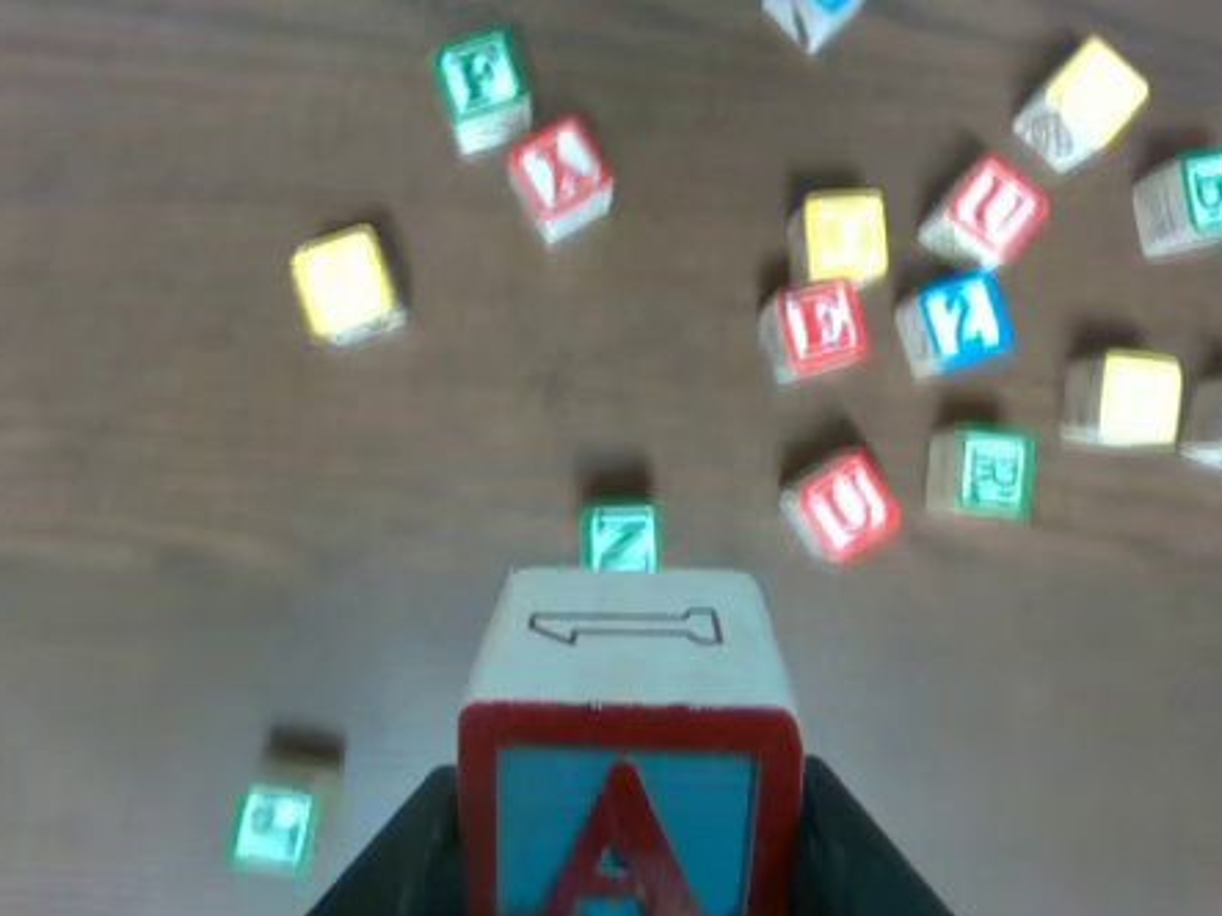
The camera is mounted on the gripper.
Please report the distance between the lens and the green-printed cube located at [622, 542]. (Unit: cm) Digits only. 33.0
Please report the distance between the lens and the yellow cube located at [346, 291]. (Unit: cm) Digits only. 32.7
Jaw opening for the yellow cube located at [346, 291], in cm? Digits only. 3.3
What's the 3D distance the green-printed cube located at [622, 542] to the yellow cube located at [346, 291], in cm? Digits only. 13.6
